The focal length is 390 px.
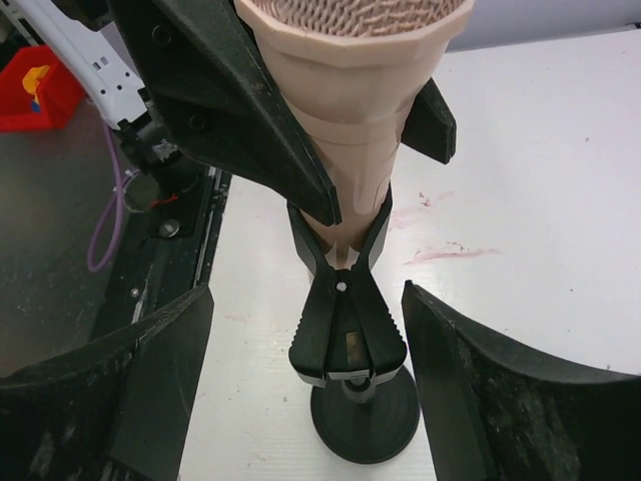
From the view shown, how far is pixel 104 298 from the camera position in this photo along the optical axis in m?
0.527

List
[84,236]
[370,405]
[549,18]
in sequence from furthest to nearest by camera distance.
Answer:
1. [549,18]
2. [84,236]
3. [370,405]

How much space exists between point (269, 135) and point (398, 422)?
1.156 feet

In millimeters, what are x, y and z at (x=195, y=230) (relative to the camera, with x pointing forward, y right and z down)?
(560, -182, -17)

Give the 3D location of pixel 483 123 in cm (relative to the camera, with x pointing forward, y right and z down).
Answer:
(57.0, 23.3, -17.3)

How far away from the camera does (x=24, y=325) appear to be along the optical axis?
0.527m

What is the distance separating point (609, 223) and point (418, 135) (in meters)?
0.458

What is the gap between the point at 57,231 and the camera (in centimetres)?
60.7

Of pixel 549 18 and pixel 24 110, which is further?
pixel 24 110

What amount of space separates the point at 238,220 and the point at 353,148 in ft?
1.546

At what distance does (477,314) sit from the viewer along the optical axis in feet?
1.413

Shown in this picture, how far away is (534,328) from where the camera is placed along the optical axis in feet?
1.353

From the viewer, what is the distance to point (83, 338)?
50.1 centimetres

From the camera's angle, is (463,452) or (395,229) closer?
(463,452)

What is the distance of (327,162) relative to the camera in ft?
0.356

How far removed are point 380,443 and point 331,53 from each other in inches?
14.94

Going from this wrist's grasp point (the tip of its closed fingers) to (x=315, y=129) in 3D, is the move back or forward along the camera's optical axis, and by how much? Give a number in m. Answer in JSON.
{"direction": "back", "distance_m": 0.047}

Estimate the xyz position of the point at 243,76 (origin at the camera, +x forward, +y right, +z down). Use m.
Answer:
(0.098, -0.020, -0.041)

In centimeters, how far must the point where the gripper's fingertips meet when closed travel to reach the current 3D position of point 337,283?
1.7

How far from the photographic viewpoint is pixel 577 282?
16.89 inches

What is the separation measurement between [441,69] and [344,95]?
0.645 metres

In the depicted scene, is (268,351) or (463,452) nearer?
(463,452)

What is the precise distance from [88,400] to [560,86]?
2.291ft

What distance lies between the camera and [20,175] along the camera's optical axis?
694 millimetres

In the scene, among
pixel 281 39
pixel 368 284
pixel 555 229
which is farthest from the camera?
pixel 555 229

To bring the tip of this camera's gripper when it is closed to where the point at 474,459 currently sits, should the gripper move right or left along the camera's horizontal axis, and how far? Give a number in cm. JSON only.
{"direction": "right", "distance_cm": 3.8}

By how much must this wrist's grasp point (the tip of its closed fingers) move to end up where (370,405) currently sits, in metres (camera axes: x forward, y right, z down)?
(0.242, 0.053, 0.142)
